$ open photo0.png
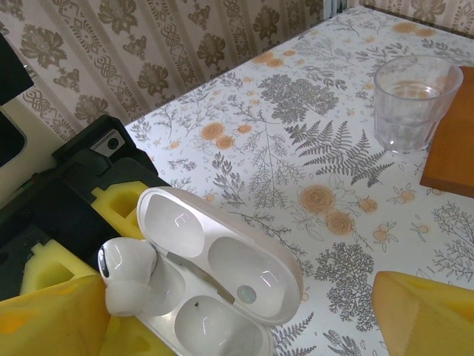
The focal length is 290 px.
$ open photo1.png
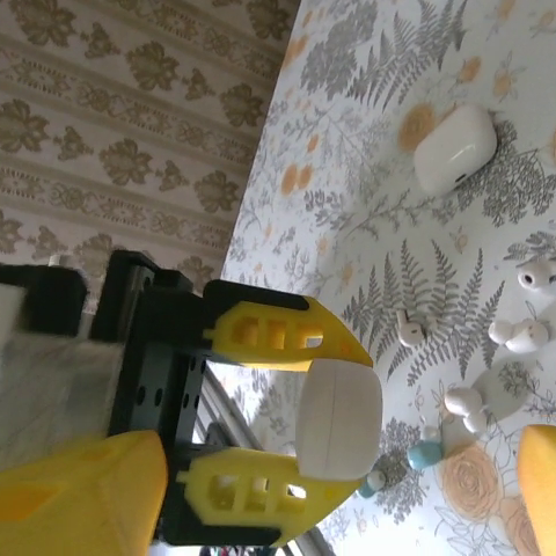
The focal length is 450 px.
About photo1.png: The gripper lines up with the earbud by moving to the right.
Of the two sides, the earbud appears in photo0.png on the left.
